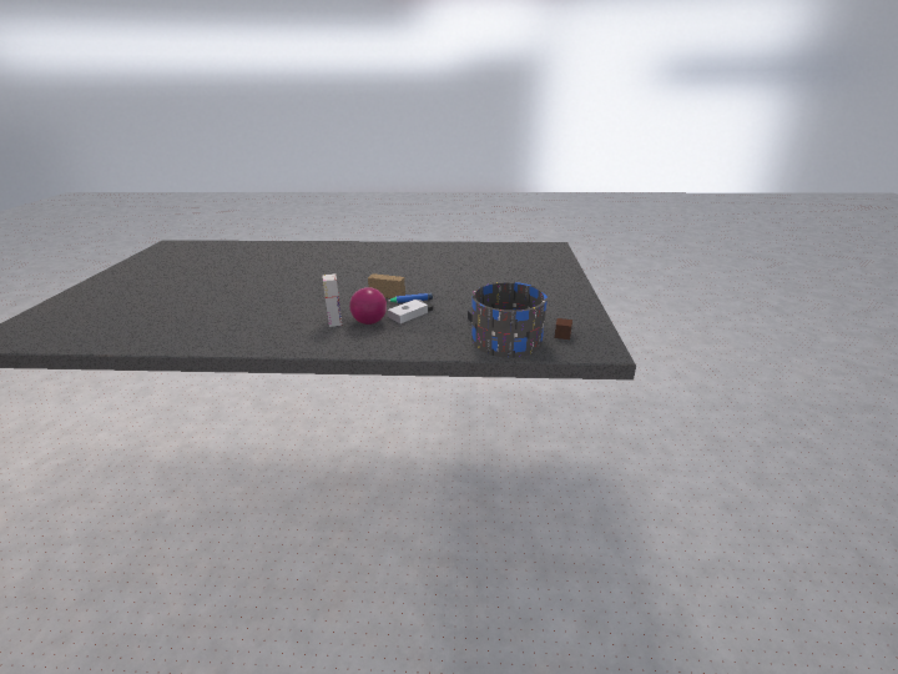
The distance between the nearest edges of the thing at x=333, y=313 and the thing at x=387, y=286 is 113mm.
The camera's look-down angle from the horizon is 28°.
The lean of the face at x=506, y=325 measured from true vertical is 1°.
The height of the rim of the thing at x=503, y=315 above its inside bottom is 74mm.
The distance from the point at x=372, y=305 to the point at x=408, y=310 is 80mm.
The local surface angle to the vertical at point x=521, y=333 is 1°.
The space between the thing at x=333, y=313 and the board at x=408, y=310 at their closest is 86mm.
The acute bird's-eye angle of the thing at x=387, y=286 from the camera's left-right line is 17°.
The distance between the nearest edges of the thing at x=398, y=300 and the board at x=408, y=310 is 22mm.
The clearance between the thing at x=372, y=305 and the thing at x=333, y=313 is 17mm.
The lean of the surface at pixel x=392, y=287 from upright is 1°.
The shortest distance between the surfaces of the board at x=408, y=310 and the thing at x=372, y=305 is 8mm.
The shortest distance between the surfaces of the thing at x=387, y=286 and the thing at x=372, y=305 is 79mm.
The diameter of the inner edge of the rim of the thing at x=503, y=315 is 113mm.
